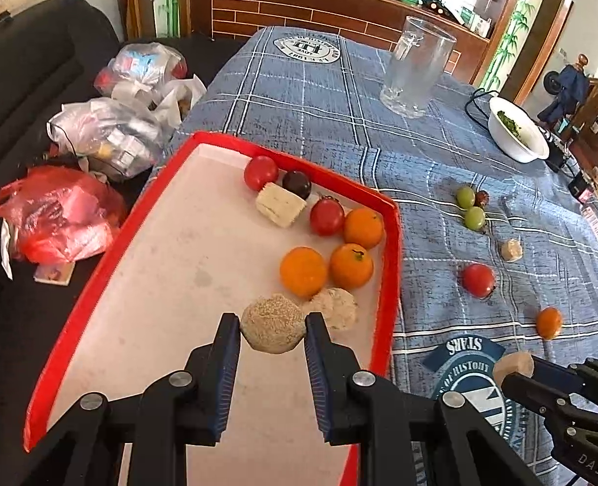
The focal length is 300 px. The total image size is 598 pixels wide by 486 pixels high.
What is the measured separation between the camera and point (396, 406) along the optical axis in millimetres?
66

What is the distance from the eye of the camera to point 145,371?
0.552ft

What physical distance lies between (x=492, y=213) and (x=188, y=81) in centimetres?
77.5

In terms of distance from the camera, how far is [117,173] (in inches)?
23.77

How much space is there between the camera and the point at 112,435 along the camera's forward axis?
0.185 feet

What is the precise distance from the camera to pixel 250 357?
7.65 inches

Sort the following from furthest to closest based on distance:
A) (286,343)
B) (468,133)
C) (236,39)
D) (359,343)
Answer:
(236,39) > (468,133) > (359,343) > (286,343)

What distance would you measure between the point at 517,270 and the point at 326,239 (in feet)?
0.824

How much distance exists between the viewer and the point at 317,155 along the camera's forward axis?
1.008 ft

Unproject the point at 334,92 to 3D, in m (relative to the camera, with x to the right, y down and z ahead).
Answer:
(0.058, -0.226, 0.413)

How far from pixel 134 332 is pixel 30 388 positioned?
0.492m

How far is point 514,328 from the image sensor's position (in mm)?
247

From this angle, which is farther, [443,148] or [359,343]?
[443,148]

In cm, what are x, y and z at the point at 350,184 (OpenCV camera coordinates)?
(4.7, -5.2, 26.8)

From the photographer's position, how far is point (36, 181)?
0.428 meters

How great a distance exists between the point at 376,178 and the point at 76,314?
31.1cm

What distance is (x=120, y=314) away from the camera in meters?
0.181

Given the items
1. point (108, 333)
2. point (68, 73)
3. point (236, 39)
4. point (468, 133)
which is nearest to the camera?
point (108, 333)

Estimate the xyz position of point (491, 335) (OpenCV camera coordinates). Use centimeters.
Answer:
(19.3, 9.0, 24.5)

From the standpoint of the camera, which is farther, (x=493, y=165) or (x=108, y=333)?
(x=493, y=165)

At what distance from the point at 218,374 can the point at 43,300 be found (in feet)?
2.105

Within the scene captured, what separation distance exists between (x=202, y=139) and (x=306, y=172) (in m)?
0.101

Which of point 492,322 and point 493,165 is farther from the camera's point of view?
point 493,165
